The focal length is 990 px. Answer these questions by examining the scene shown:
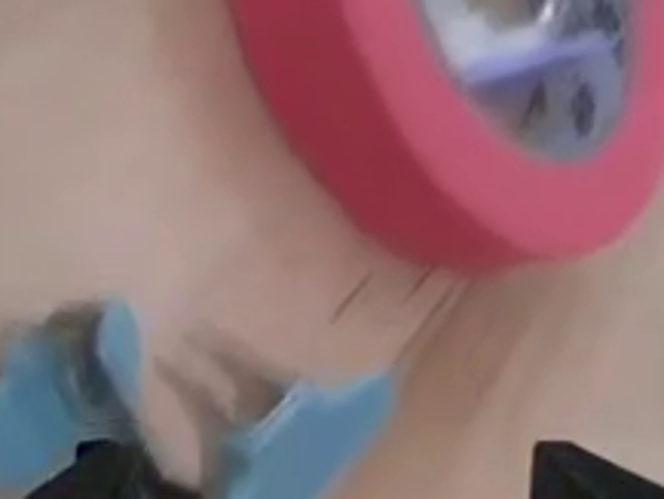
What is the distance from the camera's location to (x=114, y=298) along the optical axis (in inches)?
5.92

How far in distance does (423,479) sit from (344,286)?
0.043m

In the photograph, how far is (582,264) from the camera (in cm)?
24.8

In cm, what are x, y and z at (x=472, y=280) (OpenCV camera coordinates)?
(3.0, 0.7, 21.6)

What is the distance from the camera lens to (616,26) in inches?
9.04

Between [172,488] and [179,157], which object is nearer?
[172,488]

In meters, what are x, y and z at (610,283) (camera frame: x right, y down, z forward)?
(0.070, 0.009, 0.256)

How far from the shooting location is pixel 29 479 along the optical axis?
0.132 metres

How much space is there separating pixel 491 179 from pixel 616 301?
0.298 feet

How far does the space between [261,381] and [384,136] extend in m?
0.047

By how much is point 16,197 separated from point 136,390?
3.3cm

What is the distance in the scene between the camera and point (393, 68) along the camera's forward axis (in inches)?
6.59

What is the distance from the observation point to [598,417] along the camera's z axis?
24.4 cm

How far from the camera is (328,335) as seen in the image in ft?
0.602

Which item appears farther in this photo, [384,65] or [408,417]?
[408,417]

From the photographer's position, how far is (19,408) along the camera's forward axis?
5.07 inches

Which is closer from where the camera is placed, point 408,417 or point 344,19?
point 344,19

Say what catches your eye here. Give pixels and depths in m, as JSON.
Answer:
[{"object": "light-blue staple remover", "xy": [169, 482], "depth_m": 0.134}]
